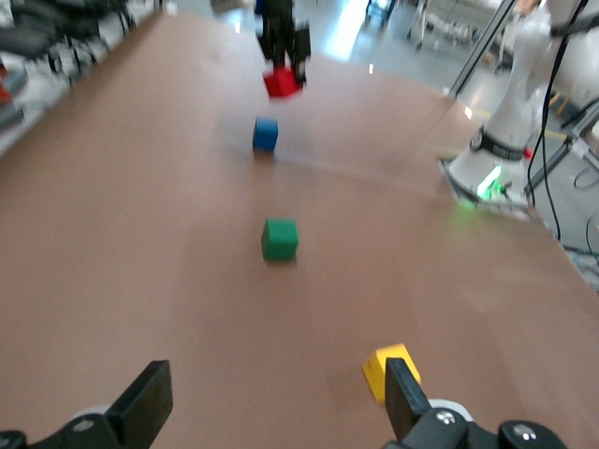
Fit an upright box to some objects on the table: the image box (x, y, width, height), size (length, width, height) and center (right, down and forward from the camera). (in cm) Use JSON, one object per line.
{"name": "green cube", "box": [261, 218, 38, 43], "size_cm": [5.2, 5.0, 5.1], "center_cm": [-3.6, 2.7, 61.1]}

